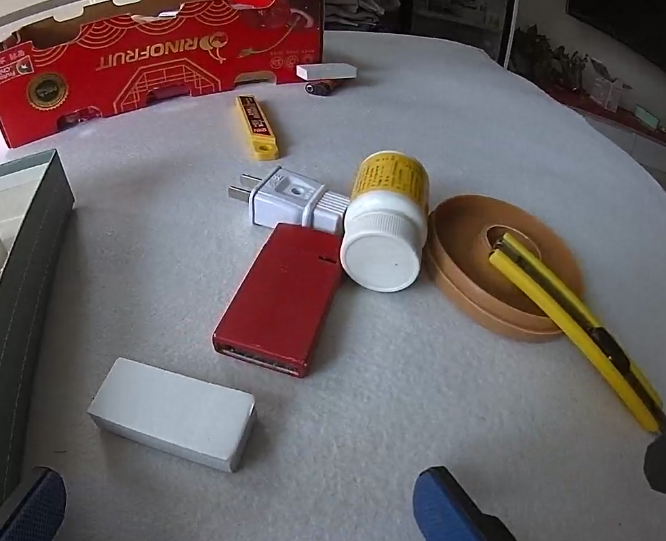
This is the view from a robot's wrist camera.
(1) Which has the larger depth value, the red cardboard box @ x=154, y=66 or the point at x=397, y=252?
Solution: The red cardboard box @ x=154, y=66 is deeper.
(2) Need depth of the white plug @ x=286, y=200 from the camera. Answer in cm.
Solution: Approximately 18.0 cm.
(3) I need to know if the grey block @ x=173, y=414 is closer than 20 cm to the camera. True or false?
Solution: true
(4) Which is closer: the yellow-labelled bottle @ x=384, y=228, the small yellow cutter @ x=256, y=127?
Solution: the yellow-labelled bottle
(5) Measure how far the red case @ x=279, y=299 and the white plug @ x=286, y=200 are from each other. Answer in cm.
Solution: I'd say 5.3 cm.
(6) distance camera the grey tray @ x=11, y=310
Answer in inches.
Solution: 4.3 in or so.
